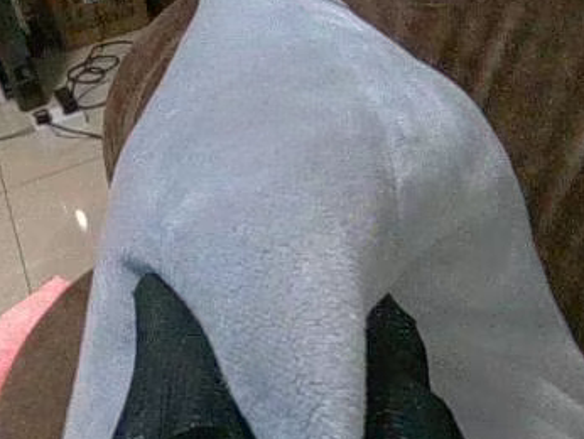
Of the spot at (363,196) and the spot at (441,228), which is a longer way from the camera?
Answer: The spot at (441,228)
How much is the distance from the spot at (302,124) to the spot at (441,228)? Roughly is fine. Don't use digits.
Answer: Three centimetres
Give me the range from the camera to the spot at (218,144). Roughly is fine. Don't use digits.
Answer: Nine centimetres
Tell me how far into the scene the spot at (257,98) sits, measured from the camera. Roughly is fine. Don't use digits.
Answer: Eleven centimetres
